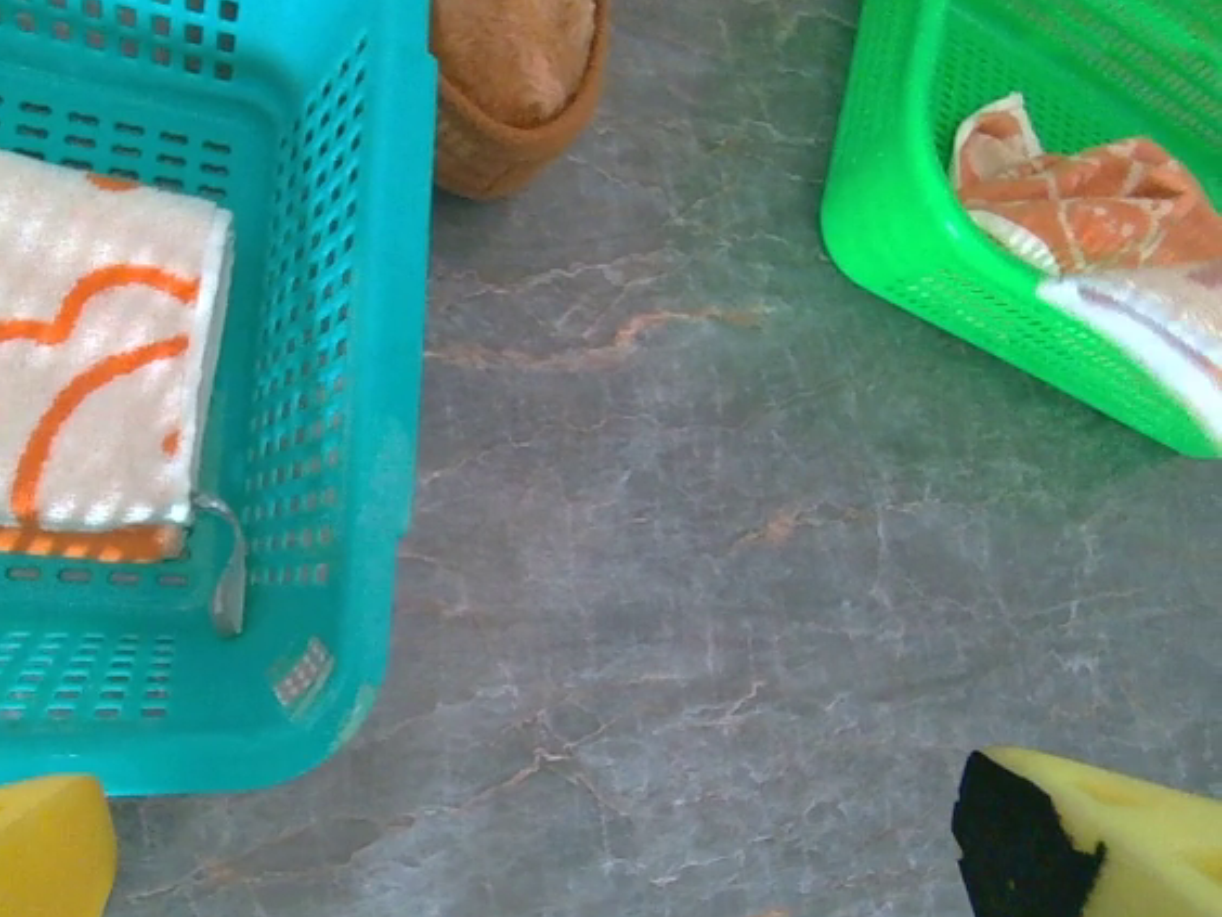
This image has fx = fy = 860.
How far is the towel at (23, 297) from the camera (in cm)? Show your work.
Actual size ≈ 12.7 cm
Edge pixels: (3, 550), (35, 161)
Apparent size = √((35 - 3)² + (550 - 161)²) = 390 px
Depth = focal length × actual size / apparent size = 860 × 12.7 / 390 = 28.0 cm
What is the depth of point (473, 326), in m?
0.351
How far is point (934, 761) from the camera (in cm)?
40.7
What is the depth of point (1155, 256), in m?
0.421
